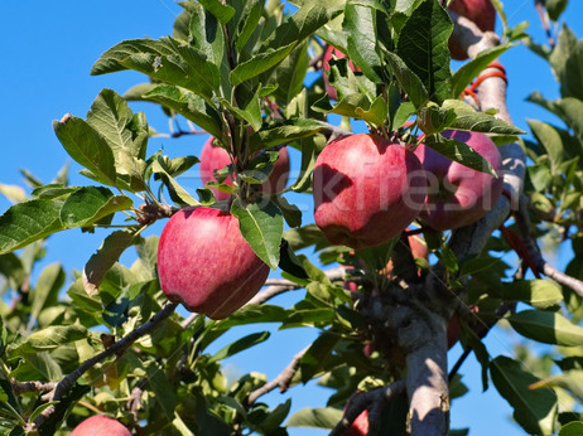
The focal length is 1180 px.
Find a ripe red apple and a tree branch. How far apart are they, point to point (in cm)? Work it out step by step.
Ripe red apple: pixel (366, 190), depth ≈ 79.6 cm
Tree branch: pixel (100, 358), depth ≈ 84.9 cm
Offset across the image ≈ 22.6 cm
Depth offset = 84.9 - 79.6 = 5.3 cm
Straight-line distance = √(offset across the image² + depth offset²) = √(22.6² + 5.3²) = 23.2 cm
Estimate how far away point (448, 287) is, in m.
0.996
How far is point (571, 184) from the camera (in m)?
1.254
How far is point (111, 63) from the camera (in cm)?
80.0
